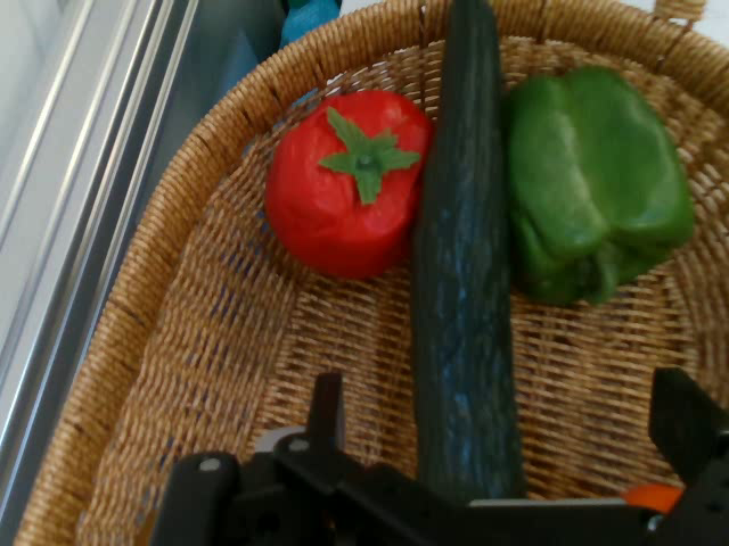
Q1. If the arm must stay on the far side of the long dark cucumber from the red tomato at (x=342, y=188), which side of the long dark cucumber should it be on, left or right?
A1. right

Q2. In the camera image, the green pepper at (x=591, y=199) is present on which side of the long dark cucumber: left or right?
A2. right

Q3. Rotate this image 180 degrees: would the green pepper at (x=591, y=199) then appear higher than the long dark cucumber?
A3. no

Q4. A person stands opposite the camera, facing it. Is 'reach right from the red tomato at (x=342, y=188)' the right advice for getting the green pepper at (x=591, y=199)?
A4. no

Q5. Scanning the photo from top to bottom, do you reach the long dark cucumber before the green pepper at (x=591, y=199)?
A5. no

